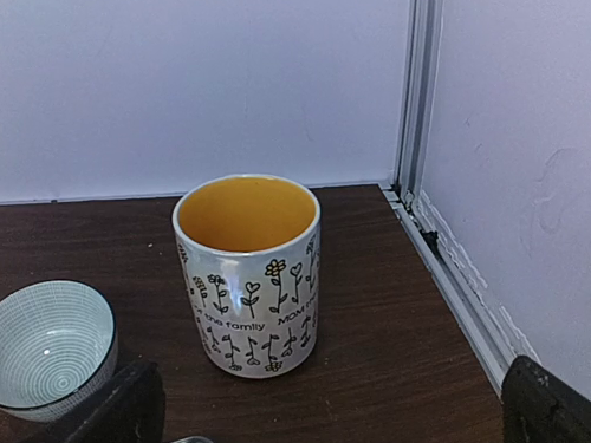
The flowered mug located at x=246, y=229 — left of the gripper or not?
yes

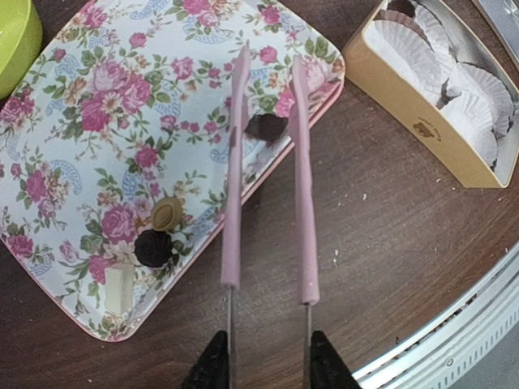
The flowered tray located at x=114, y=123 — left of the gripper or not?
yes

